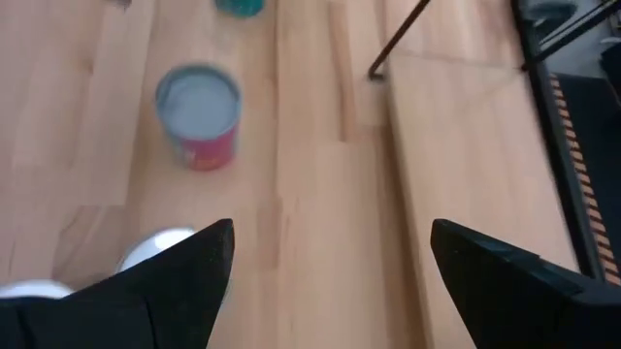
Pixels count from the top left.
From the lens, the surface at <606, 28> is about 2.130 m away.
Between the surface at <383, 102> and the surface at <100, 153>, the one that comes first in depth is the surface at <100, 153>.
In camera coordinates, the surface at <336, 128> has a depth of 0.364 m.
Looking through the camera, the surface at <147, 115> is about 0.311 m away.
Measured from the camera, the farther of the surface at <618, 111> and the surface at <214, 267> is the surface at <618, 111>.
